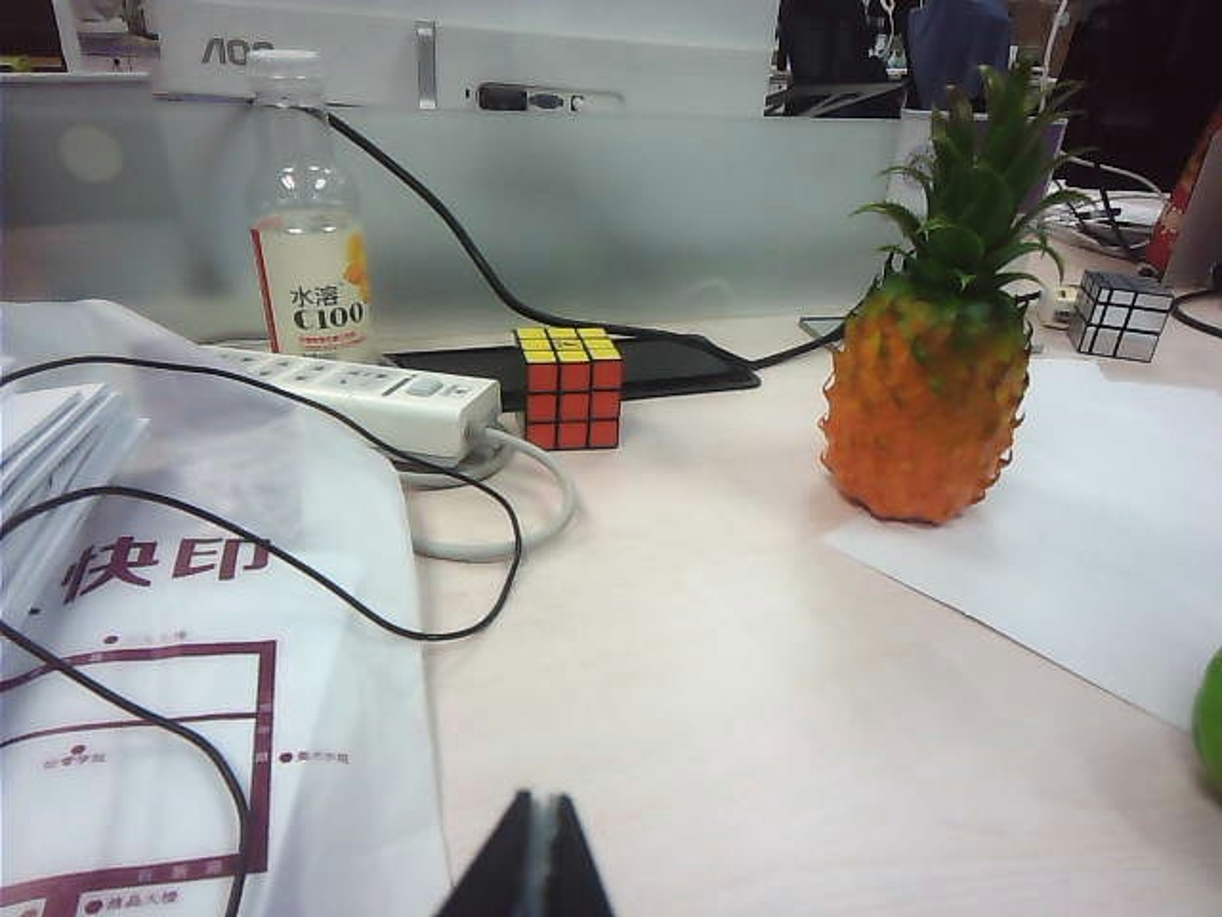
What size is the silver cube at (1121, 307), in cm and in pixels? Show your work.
Real size ≈ 6.9 cm
Edges: (1114, 357), (1126, 274)
Size in the image = √((1126 − 1114)² + (357 − 274)²) = 84 px
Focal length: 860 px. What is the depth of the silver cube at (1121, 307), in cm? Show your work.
Distance from the camera = focal length × real size ÷ size in the image = 860 × 6.9 ÷ 84 = 70.6 cm
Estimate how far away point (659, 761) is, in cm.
31.2
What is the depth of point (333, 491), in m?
0.395
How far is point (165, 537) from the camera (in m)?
0.355
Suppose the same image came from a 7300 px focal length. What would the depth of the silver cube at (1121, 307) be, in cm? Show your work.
Distance from the camera = focal length × real size ÷ size in the image = 7300 × 6.9 ÷ 84 = 599.6 cm
